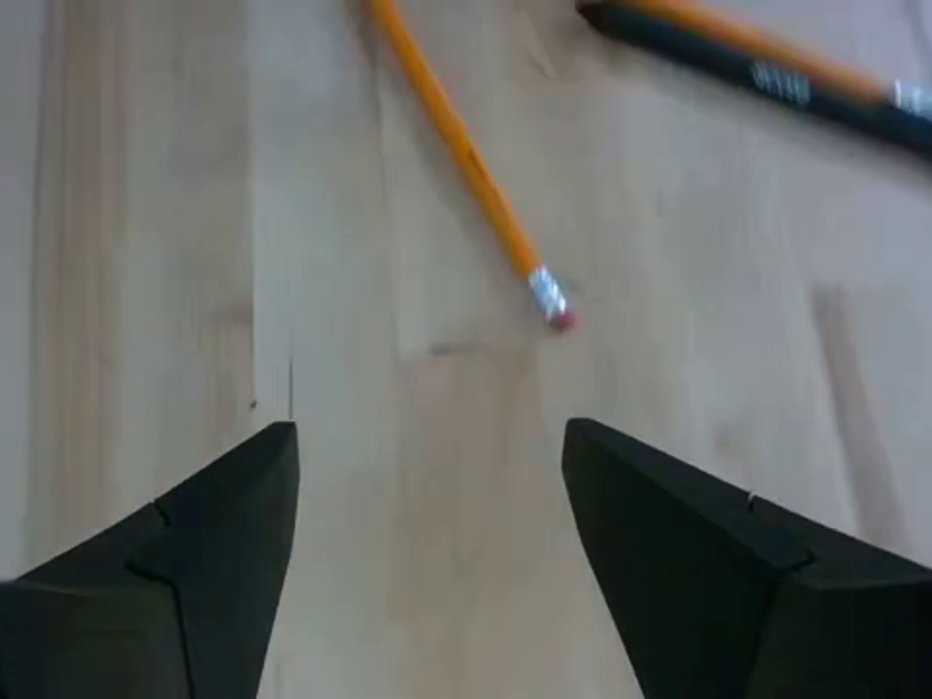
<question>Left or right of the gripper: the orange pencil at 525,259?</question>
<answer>Right, no doubt.</answer>
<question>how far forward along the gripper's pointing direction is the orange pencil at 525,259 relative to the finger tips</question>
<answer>That'd be 10.4 cm.</answer>
